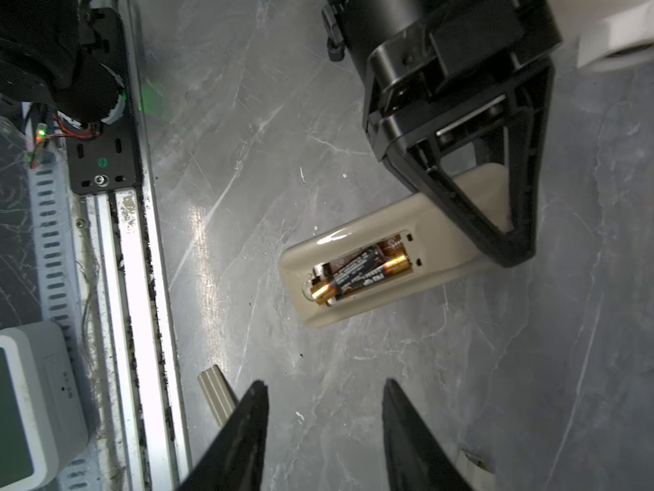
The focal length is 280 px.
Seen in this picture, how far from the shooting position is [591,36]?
0.421 ft

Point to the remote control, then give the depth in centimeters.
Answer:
(435,259), 14.3 centimeters

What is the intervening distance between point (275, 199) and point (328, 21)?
0.696 feet

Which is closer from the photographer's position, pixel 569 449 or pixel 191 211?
pixel 191 211

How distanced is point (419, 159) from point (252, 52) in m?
0.315

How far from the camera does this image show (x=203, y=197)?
1.049 feet

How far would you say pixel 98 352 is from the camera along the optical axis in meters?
0.298

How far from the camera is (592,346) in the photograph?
356 mm

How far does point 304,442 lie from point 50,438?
240mm

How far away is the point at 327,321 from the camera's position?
0.163 metres

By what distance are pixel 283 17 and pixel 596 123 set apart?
0.437m

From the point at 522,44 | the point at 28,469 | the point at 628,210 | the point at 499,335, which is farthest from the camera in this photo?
the point at 628,210

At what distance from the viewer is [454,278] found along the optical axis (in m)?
0.149

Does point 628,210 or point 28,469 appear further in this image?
point 628,210

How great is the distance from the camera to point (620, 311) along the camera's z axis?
1.187 ft

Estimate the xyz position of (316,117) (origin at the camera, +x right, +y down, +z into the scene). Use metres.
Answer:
(-0.013, -0.149, 0.336)

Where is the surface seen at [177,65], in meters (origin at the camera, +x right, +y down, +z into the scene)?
(-0.181, -0.205, 0.324)

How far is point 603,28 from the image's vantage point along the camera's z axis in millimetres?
122
